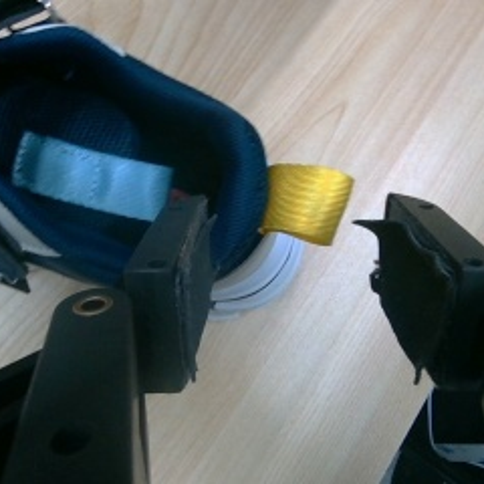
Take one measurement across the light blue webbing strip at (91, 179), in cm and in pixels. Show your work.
Actual size ~ 1.9 cm
Endpoints: (85, 207), (98, 154)
Size in pixels = sqrt((98 - 85)**2 + (207 - 154)**2) = 55 px
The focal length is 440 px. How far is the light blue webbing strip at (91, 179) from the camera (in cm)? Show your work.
Distance from the camera = focal length * actual size / size in pixels = 440 * 1.9 / 55 = 15.2 cm
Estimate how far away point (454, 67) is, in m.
0.256
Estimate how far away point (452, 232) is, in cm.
9.1
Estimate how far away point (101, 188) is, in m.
0.153
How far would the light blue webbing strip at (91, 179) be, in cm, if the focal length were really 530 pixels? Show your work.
Distance from the camera = focal length * actual size / size in pixels = 530 * 1.9 / 55 = 18.3 cm
